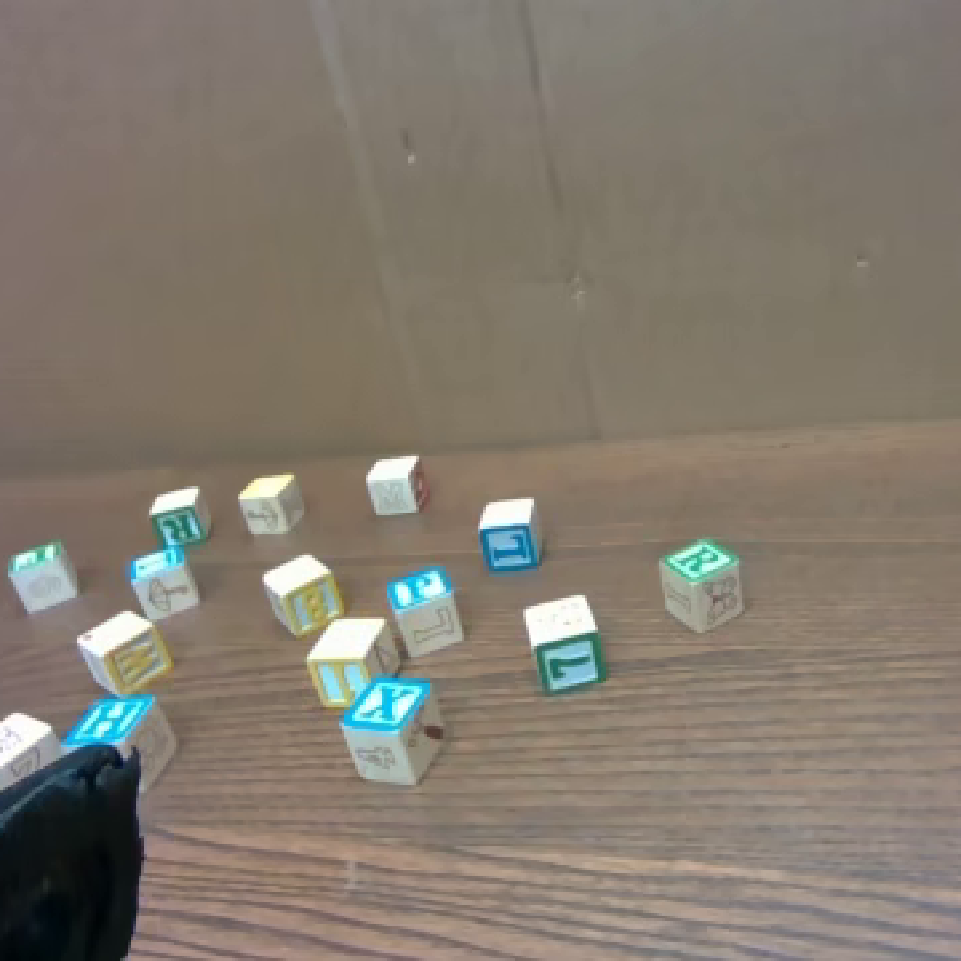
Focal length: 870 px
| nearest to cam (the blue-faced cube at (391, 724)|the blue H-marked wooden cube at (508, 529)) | the blue-faced cube |
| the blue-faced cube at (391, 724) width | 1.5 inches |
